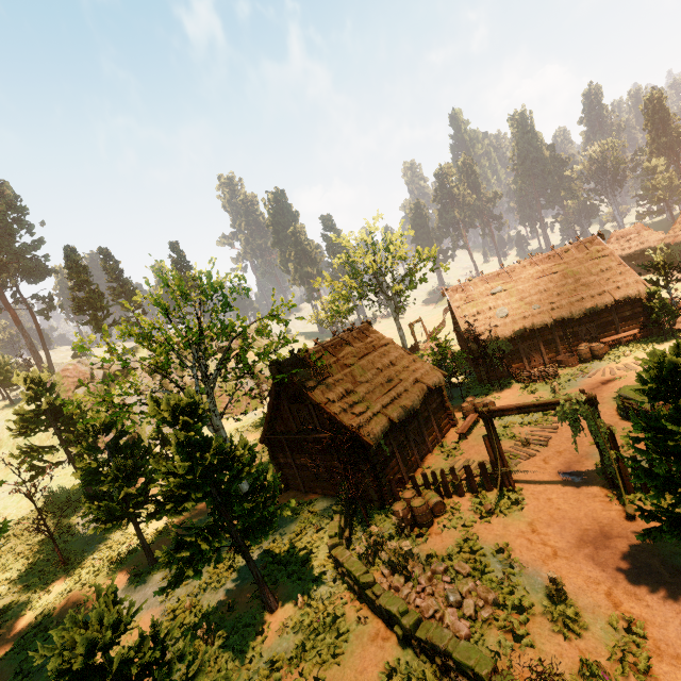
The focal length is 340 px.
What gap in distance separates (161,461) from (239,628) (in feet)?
22.1

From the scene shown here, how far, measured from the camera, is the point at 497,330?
2608 cm

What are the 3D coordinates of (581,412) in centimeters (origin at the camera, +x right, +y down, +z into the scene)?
(837, 249, 1182)

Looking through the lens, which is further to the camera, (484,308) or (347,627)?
(484,308)

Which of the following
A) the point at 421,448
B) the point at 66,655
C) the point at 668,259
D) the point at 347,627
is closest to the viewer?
the point at 66,655

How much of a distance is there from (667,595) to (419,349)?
119 feet

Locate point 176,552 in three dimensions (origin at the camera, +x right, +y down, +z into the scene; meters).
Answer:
(-4.89, 6.32, 10.13)

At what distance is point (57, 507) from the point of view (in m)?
27.5

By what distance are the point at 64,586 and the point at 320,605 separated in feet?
60.6

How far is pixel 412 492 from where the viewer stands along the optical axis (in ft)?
47.4

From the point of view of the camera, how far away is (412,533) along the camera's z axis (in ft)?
44.1

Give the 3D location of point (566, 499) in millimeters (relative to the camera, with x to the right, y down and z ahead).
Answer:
(8327, 5858, 12539)

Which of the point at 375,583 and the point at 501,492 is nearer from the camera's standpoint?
the point at 375,583

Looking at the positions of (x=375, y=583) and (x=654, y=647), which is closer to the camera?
(x=654, y=647)

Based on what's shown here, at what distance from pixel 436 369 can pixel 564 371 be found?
977cm

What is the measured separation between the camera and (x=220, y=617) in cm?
1305

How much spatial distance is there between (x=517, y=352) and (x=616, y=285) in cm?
797

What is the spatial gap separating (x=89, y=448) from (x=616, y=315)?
1343 inches

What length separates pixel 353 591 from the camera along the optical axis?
11820mm

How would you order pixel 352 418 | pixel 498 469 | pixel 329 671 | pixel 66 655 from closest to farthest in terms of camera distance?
pixel 66 655
pixel 329 671
pixel 498 469
pixel 352 418

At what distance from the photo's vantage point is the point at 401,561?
37.8 feet

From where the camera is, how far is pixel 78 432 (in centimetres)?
2634

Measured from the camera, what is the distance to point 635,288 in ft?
77.7
